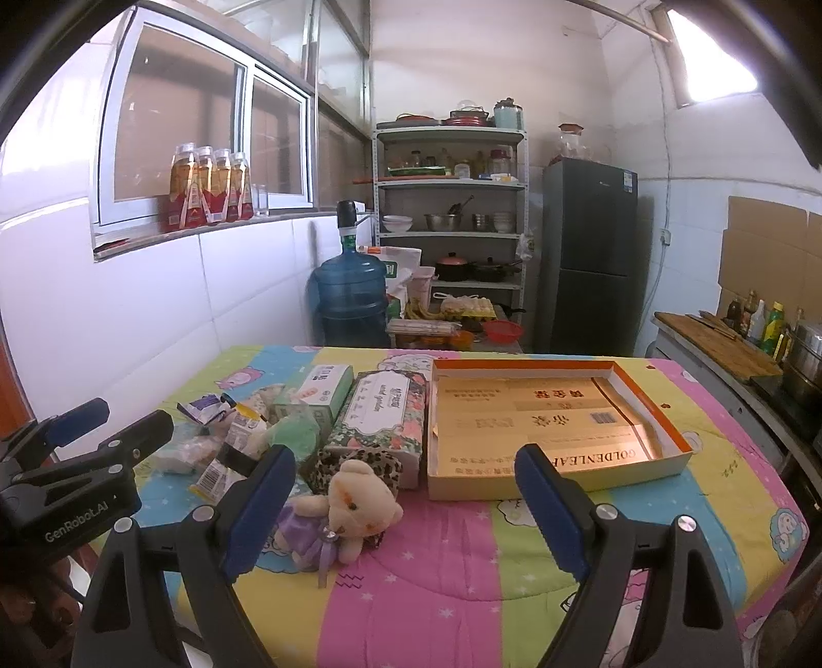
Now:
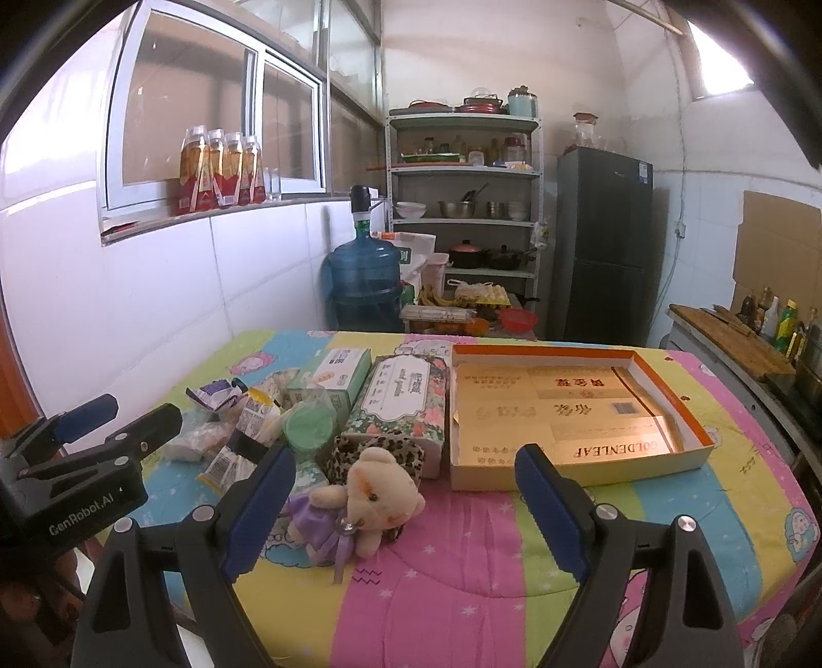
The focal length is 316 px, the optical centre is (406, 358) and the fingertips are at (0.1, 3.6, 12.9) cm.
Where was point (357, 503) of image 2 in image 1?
[338, 512]
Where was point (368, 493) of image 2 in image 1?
[347, 503]
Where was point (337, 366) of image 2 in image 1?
[320, 382]
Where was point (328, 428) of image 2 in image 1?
[311, 442]
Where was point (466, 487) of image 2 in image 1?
[443, 497]
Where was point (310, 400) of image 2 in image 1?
[294, 415]
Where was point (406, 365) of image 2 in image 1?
[386, 380]
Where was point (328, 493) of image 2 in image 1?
[310, 502]
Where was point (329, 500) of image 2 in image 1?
[312, 509]
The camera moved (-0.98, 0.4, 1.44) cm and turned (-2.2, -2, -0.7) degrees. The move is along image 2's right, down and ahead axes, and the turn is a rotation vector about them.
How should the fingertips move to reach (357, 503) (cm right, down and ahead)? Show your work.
Same point in image 1: (338, 512)
Lens distortion: too large to triangulate
Depth by eye ≈ 19.0 cm
Right of the camera ≈ -3.2 cm
Down from the camera ≈ 9.5 cm
From the fingertips = (right, down, depth) - fingertips = (-3.2, 9.5, 19.0) - (0.1, 3.6, 12.9) = (-3.3, 5.9, 6.1) cm
Is that point where the fingertips would close? no
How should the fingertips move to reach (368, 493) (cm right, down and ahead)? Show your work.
Same point in image 1: (347, 503)
Lens distortion: too large to triangulate
Depth by eye ≈ 19.1 cm
Right of the camera ≈ -2.5 cm
Down from the camera ≈ 8.8 cm
From the fingertips = (right, down, depth) - fingertips = (-2.5, 8.8, 19.1) - (0.1, 3.6, 12.9) = (-2.6, 5.2, 6.2) cm
Is that point where the fingertips would close? no
